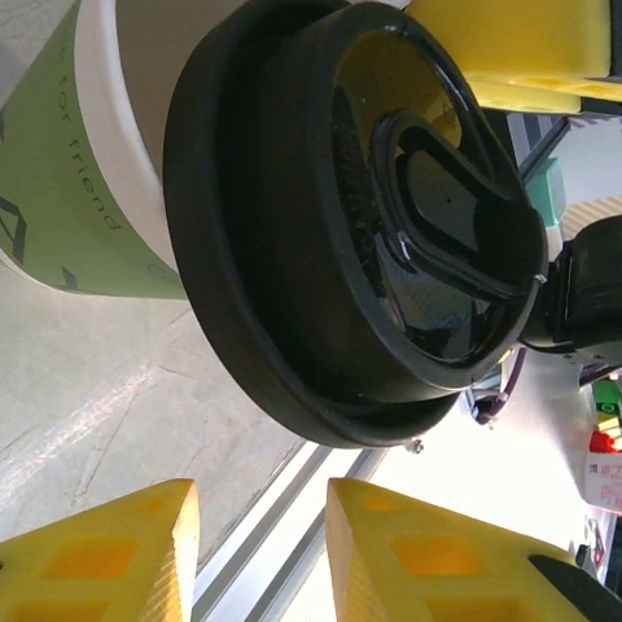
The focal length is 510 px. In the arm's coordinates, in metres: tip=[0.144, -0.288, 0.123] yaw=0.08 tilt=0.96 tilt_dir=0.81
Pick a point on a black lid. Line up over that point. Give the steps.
Black lid: pixel (368, 220)
Spot straight below the gripper: (25, 449)
Error right in the image ≈ -0.004 m
Error up in the image ≈ 0.046 m
Image right, in the arm's axes = (cos(yaw), sin(yaw)) = (cos(0.08), sin(0.08)) = (0.997, 0.080)
Image up, in the arm's axes = (-sin(yaw), cos(yaw)) = (-0.080, 0.997)
Move = error right * image right + error up * image up = -0.004 * (0.997, 0.080) + 0.046 * (-0.080, 0.997) = (-0.008, 0.046) m
Goal = tip + move = (0.144, -0.288) + (-0.008, 0.046) = (0.136, -0.242) m
Distance to move = sqrt((-0.008)^2 + 0.046^2) = 0.047 m
Lined up before moving (within 0.02 m)? 0.047 >= 0.02, so no
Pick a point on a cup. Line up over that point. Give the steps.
Cup: pixel (46, 195)
Spot straight below the gripper: (25, 449)
Error right in the image ≈ -0.026 m, ignoring height (the point only appears right of the landing spot because of the viewpoint)
Error up in the image ≈ 0.061 m
Image right, in the arm's axes = (cos(yaw), sin(yaw)) = (cos(0.08), sin(0.08)) = (0.997, 0.080)
Image up, in the arm's axes = (-sin(yaw), cos(yaw)) = (-0.080, 0.997)
Move = error right * image right + error up * image up = -0.026 * (0.997, 0.080) + 0.061 * (-0.080, 0.997) = (-0.031, 0.059) m
Goal = tip + move = (0.144, -0.288) + (-0.031, 0.059) = (0.113, -0.229) m
Distance to move = sqrt((-0.031)^2 + 0.059^2) = 0.067 m
Lined up before moving (within 0.02 m)? 0.067 >= 0.02, so no
